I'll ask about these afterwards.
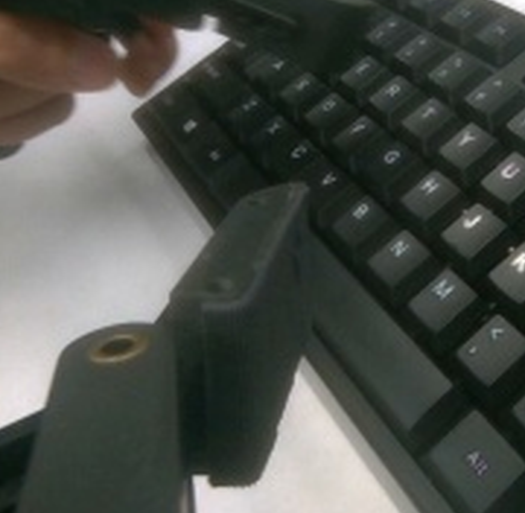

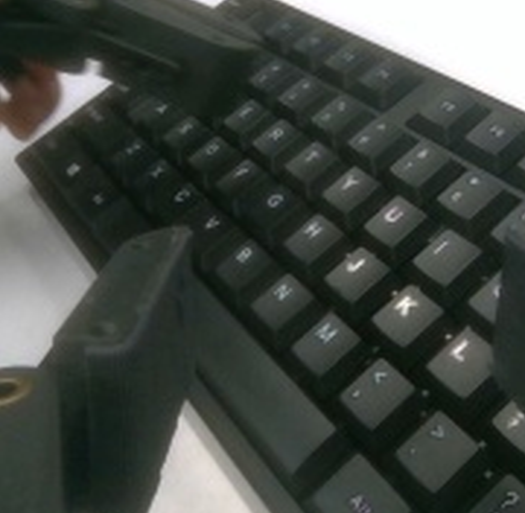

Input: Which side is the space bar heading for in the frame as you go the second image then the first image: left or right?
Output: right
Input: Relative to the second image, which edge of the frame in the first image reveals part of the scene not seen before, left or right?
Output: left
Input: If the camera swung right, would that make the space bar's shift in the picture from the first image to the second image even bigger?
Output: yes
